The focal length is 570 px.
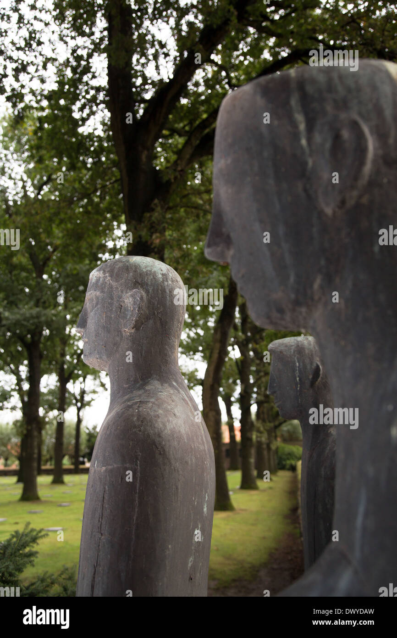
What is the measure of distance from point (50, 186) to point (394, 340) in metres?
13.1

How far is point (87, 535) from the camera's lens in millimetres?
2582

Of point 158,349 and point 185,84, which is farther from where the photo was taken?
point 185,84

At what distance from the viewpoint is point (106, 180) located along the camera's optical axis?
38.8 ft

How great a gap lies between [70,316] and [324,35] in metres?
12.4

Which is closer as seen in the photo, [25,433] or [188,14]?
[188,14]

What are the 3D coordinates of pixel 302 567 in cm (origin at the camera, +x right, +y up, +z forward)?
(188, -450, 1040)

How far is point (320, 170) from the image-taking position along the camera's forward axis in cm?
143

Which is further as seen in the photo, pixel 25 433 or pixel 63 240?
pixel 25 433

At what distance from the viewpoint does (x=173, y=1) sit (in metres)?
9.12

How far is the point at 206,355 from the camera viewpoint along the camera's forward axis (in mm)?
21984

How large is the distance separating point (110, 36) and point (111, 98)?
36.6 inches

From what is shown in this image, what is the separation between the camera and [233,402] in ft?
101

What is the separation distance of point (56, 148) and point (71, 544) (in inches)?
317

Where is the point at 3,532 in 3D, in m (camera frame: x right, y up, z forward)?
(-3.76, -4.11, 11.09)

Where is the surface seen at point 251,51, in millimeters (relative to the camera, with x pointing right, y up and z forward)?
(1039, 5206, 11172)

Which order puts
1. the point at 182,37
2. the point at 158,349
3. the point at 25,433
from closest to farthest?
the point at 158,349 → the point at 182,37 → the point at 25,433

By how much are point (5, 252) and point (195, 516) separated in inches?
629

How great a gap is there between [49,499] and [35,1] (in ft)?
49.7

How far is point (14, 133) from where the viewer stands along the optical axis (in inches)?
628

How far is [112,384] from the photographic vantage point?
300cm

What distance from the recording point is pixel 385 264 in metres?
1.39

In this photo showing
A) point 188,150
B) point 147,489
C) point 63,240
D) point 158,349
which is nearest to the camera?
point 147,489
